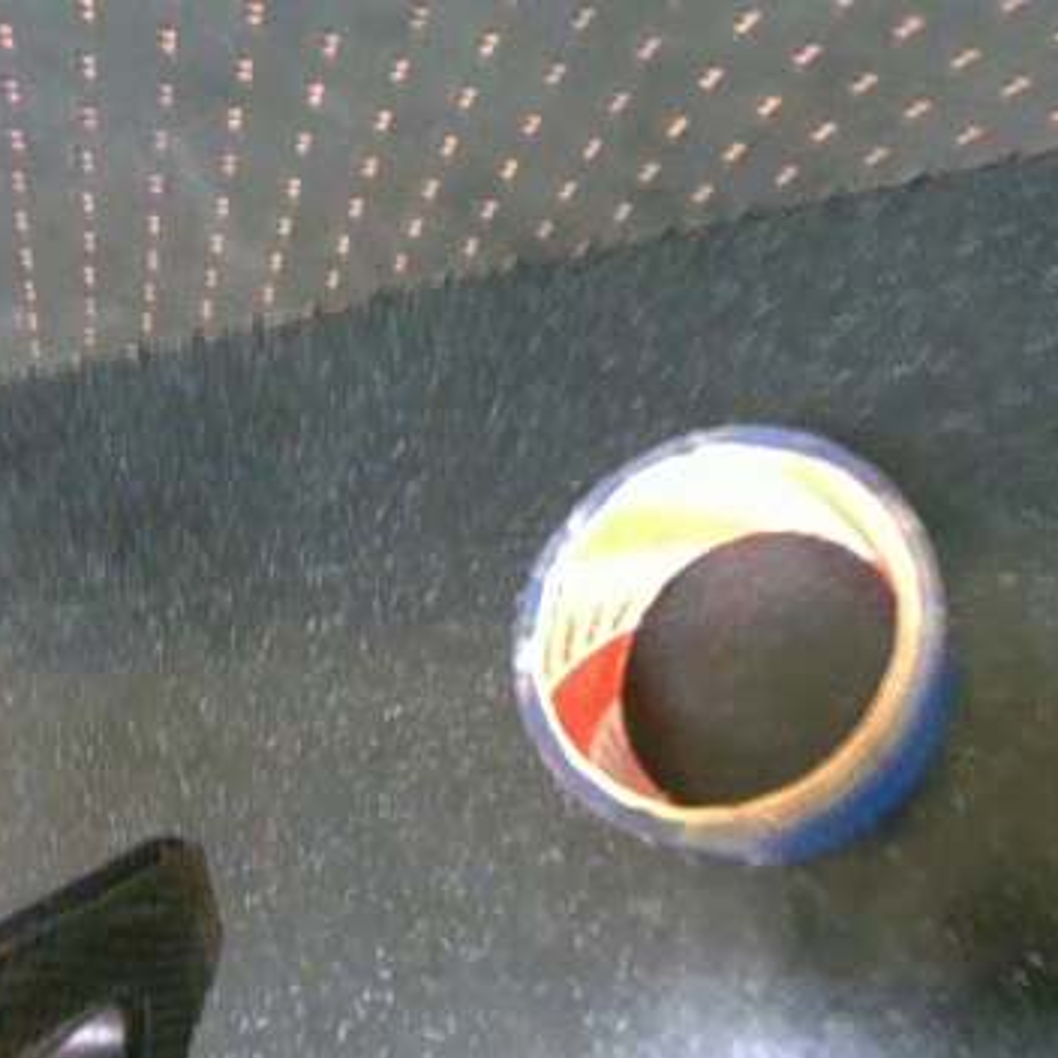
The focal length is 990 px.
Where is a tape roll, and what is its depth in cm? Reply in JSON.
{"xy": [734, 482], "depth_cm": 23.3}
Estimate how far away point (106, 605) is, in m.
0.324
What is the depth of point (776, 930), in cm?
22.7
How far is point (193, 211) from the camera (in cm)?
30.0
